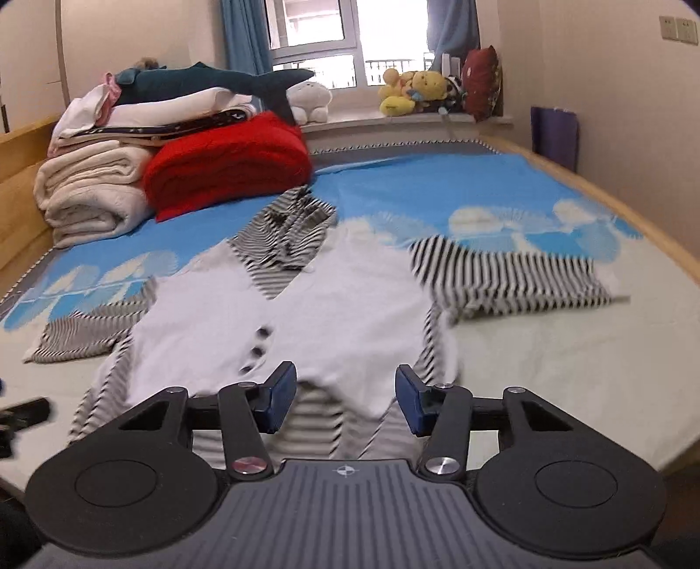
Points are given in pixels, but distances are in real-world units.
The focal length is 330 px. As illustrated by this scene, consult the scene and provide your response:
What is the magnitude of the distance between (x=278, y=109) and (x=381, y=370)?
3.504 feet

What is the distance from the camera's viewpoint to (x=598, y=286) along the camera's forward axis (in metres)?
0.447

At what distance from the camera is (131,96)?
0.900 meters

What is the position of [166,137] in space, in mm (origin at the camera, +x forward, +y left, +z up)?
(938, 644, 557)

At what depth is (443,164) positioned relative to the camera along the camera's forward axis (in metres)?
1.082

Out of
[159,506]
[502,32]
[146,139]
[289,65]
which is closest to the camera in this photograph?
[159,506]

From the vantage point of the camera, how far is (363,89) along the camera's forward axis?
1989 mm

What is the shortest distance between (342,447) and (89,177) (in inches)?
50.04

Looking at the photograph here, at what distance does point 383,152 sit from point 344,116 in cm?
37.6

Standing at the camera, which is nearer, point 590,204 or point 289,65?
point 590,204

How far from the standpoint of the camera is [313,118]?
4.576ft

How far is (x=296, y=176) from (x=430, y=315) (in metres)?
0.752

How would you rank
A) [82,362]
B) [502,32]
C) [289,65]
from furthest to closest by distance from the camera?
[289,65], [502,32], [82,362]

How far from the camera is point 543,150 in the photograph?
1174 mm

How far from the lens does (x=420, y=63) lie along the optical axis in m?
1.853

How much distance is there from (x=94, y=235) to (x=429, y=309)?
47.88 inches

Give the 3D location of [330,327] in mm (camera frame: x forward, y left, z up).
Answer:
(460, 24, -46)

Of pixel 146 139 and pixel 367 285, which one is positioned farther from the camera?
pixel 146 139

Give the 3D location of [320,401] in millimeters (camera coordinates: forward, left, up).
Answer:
(343, 29, -116)

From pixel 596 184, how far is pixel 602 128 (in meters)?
0.259

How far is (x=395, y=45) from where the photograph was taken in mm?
1807

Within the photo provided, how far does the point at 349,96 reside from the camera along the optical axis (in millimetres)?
1952

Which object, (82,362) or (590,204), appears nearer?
(82,362)
